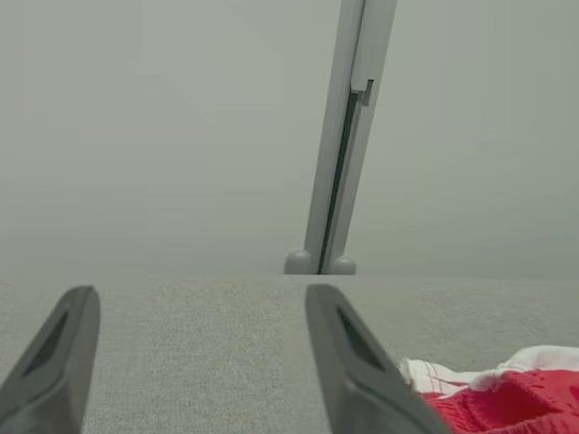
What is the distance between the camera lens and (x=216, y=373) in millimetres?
330

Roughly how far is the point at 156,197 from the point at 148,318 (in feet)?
1.274

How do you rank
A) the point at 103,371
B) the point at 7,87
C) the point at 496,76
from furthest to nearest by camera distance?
the point at 496,76, the point at 7,87, the point at 103,371

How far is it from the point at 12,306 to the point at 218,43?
441 millimetres

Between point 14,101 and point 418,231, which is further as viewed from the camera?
point 418,231

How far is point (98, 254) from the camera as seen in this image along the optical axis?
76.6 cm

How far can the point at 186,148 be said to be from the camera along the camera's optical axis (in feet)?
2.401

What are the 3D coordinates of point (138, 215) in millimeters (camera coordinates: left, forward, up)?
(222, 754, 3)

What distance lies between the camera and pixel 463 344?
40.4 centimetres

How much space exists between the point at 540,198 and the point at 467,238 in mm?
119

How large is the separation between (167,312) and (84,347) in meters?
0.324

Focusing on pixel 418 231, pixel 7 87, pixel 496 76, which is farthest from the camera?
pixel 418 231

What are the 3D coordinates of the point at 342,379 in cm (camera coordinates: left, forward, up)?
(-0.8, 8.0, -2.5)

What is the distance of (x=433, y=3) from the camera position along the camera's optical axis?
712mm

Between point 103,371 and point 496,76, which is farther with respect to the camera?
point 496,76

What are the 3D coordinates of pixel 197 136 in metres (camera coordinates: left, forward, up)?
(0.129, 0.729, 0.112)

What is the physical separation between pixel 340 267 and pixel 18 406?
0.770 metres

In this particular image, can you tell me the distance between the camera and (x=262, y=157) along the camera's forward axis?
0.760 m

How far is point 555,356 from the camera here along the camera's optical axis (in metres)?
0.316

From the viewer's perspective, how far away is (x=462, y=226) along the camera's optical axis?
0.850 meters

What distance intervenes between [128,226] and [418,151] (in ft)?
1.424

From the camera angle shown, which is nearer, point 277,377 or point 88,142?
point 277,377

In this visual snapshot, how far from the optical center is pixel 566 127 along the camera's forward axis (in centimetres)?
81.5
